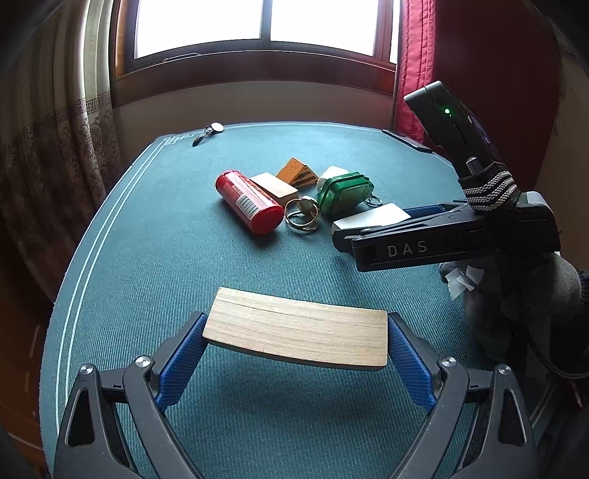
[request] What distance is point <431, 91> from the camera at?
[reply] 8.5 cm.
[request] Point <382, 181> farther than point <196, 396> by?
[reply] 20.6 cm.
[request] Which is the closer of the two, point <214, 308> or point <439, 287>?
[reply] Point <214, 308>.
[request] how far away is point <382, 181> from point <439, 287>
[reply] 19.2 cm.
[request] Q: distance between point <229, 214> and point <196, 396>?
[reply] 17.2 cm.
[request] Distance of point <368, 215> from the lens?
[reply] 21.0 cm.
